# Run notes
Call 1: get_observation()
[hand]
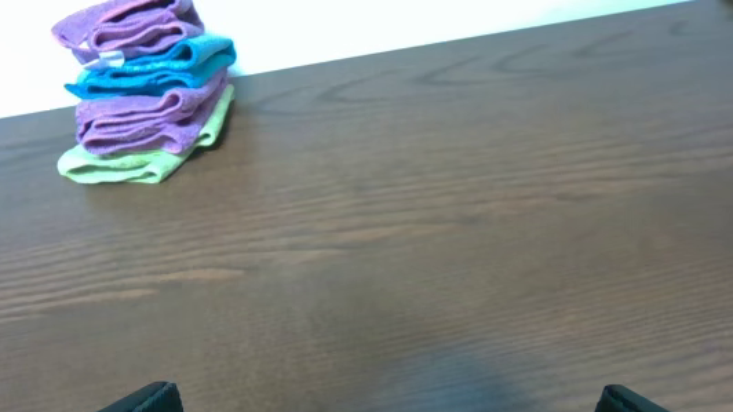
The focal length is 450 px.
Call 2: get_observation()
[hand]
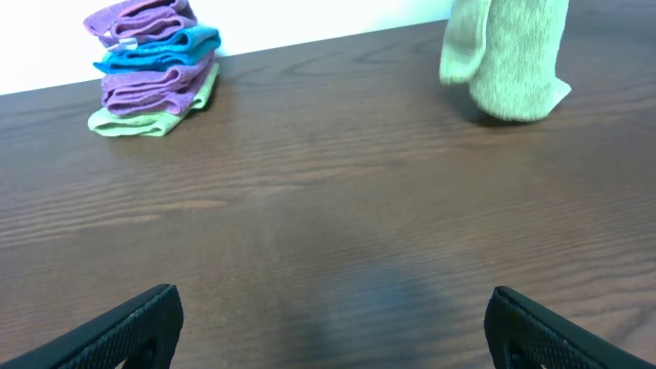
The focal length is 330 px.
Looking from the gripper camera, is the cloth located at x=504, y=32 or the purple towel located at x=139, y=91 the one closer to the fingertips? The cloth
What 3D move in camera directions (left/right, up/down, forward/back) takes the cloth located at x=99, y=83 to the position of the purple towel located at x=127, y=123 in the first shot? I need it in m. 0.026 metres to the right, 0.036 metres down, 0.000 metres back
